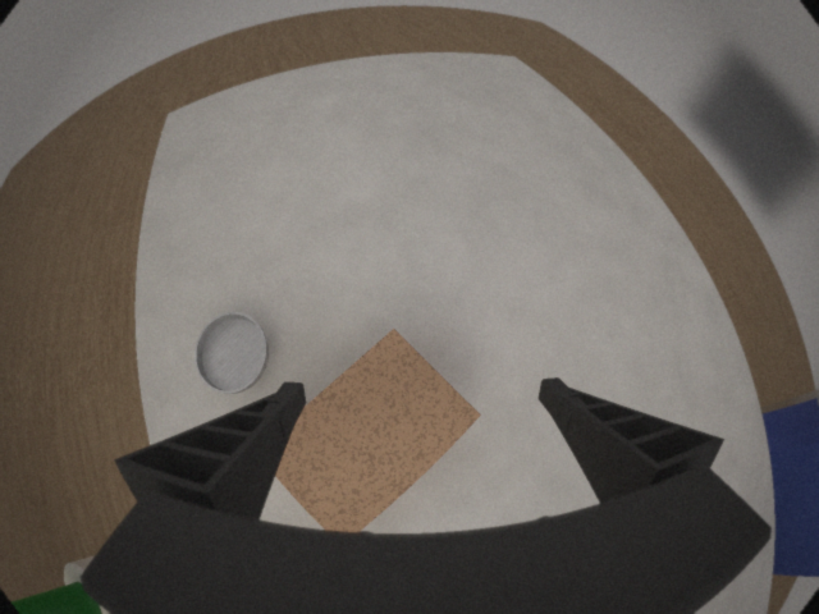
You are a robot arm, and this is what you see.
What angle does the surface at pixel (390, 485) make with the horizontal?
About 0 degrees
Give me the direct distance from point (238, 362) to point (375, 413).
About 122 millimetres
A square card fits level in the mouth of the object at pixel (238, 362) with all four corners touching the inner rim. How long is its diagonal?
About 61 millimetres
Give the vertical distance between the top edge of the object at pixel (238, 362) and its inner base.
About 9 millimetres
